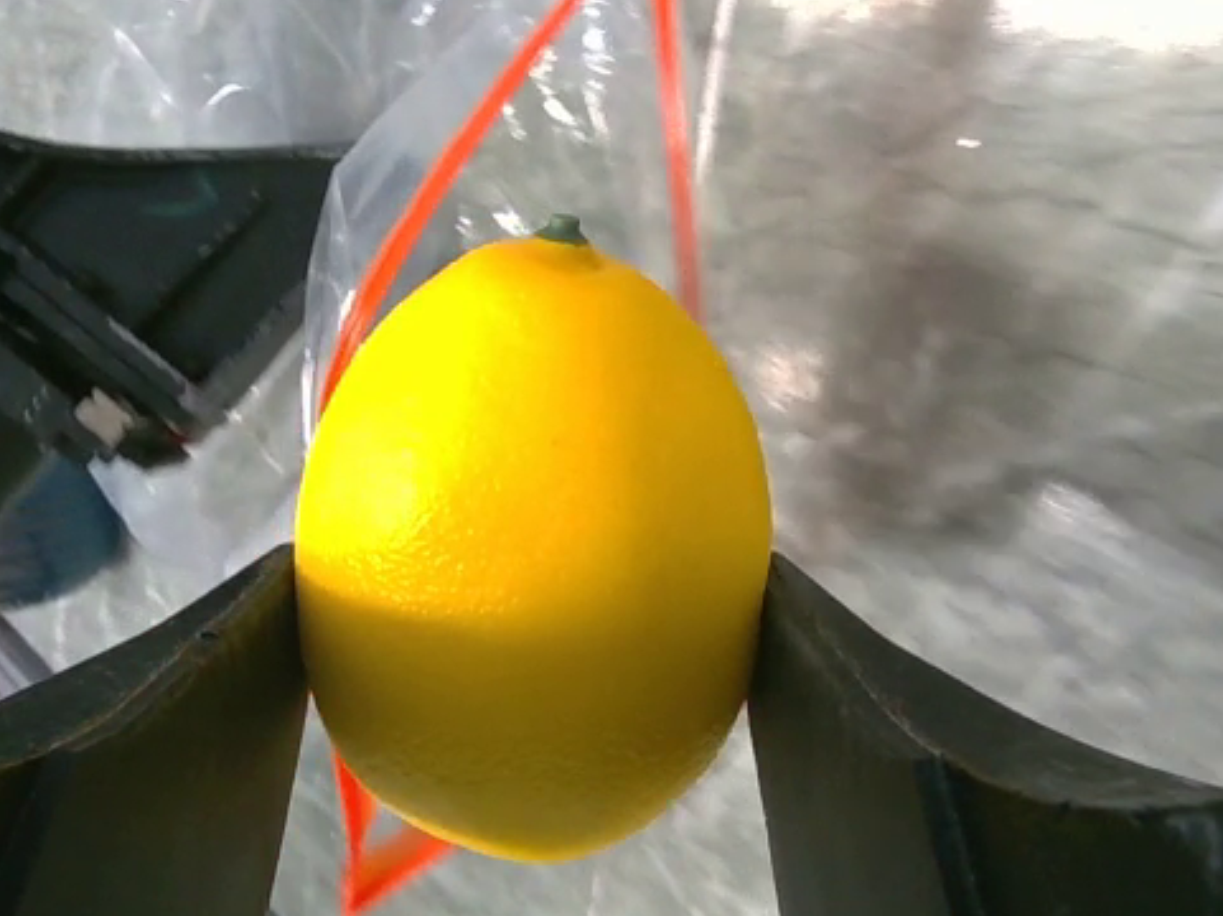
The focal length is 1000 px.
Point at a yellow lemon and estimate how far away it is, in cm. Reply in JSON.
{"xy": [535, 502], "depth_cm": 11.2}
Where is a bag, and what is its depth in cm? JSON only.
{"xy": [540, 13], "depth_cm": 21.7}
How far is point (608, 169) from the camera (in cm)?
21.5
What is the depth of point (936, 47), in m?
0.164
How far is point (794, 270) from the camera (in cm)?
19.1
